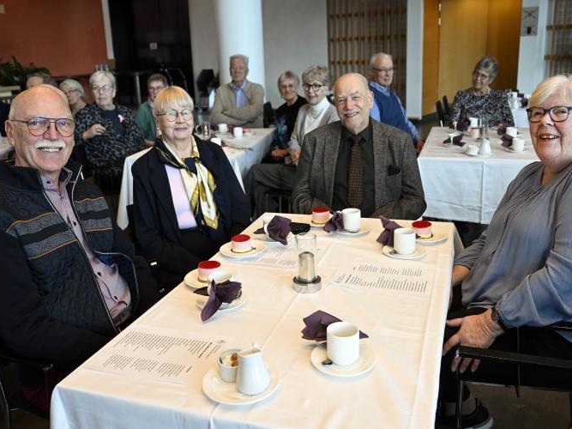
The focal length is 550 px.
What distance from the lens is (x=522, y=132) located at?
4621 mm

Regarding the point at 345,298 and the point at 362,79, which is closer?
the point at 345,298

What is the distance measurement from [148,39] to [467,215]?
38.1 ft

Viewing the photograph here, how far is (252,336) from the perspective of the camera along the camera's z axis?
58.8 inches

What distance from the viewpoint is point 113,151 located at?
15.5 ft

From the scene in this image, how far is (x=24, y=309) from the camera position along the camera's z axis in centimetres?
169

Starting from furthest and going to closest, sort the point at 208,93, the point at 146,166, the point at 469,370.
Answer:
the point at 208,93 > the point at 146,166 > the point at 469,370

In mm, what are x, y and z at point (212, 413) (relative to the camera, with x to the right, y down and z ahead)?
(-158, 427, 1167)

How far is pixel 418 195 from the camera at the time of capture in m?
3.05

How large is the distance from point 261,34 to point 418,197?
5586mm

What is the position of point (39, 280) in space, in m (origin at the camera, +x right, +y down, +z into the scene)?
(-0.82, 0.22, 1.80)

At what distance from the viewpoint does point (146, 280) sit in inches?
91.0

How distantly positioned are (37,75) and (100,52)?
24.1 ft

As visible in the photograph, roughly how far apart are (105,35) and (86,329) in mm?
12554

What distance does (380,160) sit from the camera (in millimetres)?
3026

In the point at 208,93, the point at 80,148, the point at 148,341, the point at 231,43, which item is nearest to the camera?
the point at 148,341

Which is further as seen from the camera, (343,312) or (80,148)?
(80,148)

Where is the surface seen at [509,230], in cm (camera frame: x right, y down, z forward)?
(82, 6, 199)

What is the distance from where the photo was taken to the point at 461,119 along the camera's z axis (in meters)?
4.76

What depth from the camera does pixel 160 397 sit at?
124 cm

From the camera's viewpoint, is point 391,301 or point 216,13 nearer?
point 391,301

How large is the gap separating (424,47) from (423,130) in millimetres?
1630

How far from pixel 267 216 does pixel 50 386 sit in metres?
1.28
